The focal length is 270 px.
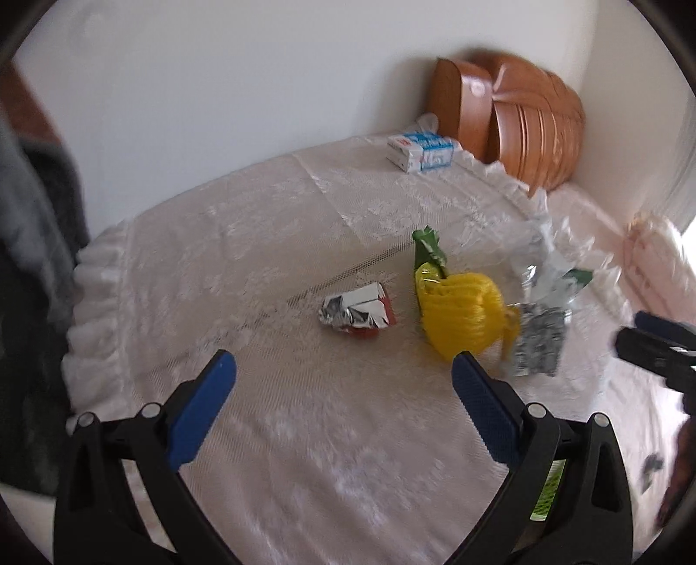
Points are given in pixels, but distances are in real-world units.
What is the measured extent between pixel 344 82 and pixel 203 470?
57.0 cm

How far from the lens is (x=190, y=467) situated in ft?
0.495

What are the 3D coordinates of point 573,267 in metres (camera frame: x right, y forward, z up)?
(0.265, 0.224, 0.017)

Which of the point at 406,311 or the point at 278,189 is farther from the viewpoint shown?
the point at 278,189

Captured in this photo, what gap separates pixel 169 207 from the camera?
1.134 feet

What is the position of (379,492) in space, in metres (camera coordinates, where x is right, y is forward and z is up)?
(0.027, 0.154, -0.157)

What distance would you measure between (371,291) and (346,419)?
0.106 m

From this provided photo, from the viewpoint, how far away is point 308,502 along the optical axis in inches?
5.79

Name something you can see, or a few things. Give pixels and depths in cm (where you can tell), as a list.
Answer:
- green wrapper (429, 252): 25.0 cm
- green scrap (580, 276)
- yellow foam net (461, 311)
- silver foil pouch (540, 343): 20.2 cm

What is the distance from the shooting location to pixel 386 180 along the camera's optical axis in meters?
0.381

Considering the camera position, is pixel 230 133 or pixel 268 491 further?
pixel 230 133

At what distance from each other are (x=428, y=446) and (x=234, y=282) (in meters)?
0.238

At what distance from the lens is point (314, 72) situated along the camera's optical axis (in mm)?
345

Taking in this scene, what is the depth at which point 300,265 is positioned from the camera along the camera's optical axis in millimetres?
277

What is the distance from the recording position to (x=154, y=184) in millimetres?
332

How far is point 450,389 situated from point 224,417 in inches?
7.46

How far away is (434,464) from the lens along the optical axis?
0.545 ft

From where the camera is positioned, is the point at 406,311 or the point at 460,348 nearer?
the point at 460,348
